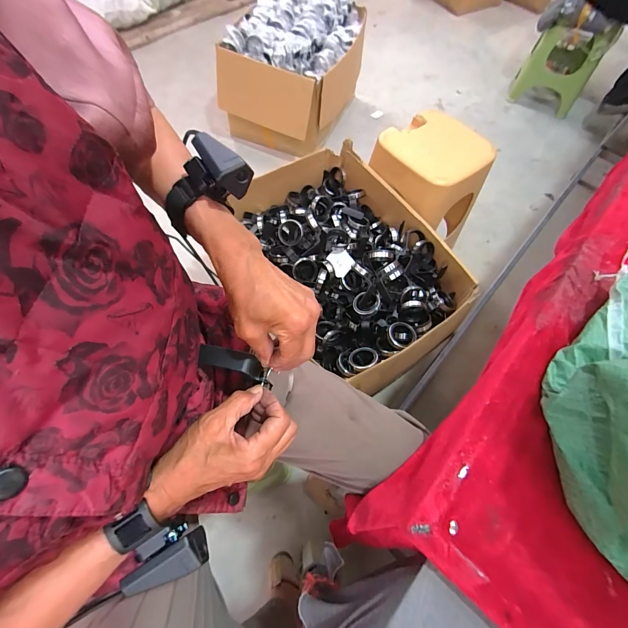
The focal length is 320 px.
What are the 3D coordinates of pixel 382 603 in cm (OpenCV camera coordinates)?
(6.1, 25.6, 28.1)

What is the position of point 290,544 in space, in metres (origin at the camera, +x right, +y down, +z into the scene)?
(-0.062, 0.619, 0.854)

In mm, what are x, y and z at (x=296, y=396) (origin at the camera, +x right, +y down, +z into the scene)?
(-22, 106, 410)

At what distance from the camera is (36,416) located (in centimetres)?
16.0

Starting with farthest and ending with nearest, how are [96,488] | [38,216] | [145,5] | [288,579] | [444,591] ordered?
[145,5], [288,579], [444,591], [96,488], [38,216]

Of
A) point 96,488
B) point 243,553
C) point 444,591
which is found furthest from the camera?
point 243,553

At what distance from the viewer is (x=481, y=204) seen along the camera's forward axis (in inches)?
58.45

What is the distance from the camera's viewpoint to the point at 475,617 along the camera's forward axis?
0.262 meters

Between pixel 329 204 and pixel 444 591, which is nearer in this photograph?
pixel 444 591

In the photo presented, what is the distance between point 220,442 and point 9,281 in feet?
0.692

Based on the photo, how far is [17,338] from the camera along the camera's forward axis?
0.146m

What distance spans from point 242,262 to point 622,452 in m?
0.315

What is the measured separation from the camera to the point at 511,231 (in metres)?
1.393

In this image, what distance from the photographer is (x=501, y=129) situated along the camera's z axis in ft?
5.574

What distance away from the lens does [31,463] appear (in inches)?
6.54

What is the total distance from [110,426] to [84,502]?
4.3cm

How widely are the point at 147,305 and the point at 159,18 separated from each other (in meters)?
2.660

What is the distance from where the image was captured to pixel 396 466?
349mm

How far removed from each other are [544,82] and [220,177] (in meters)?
2.405

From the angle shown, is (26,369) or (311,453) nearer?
(26,369)

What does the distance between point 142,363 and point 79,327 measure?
0.146 feet

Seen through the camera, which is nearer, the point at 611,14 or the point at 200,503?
the point at 200,503

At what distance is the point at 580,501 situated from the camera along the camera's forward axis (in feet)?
0.861
